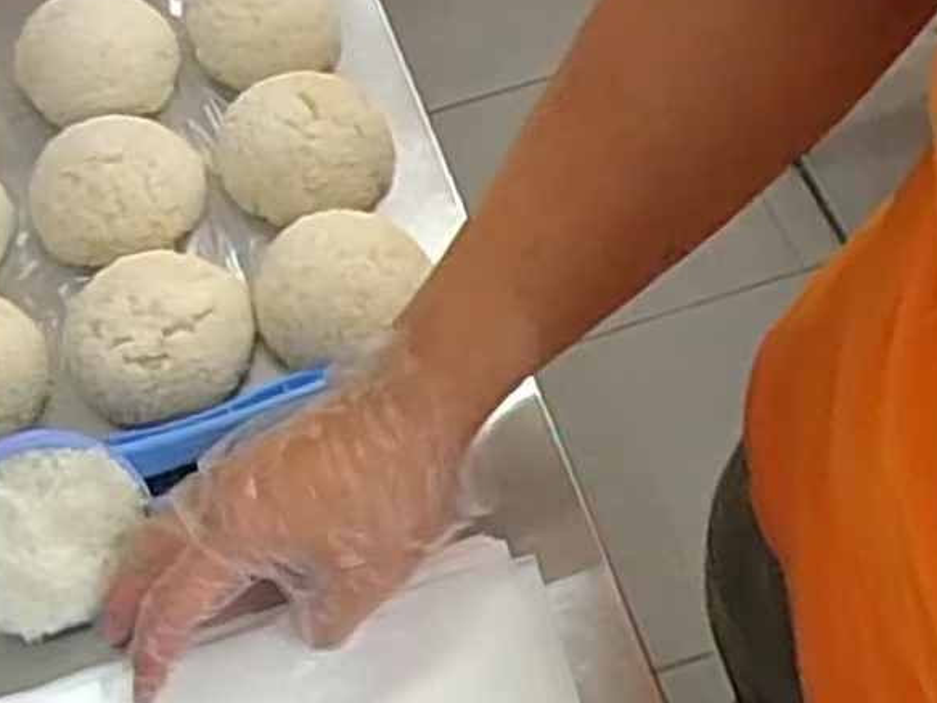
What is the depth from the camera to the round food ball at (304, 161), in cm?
69.5
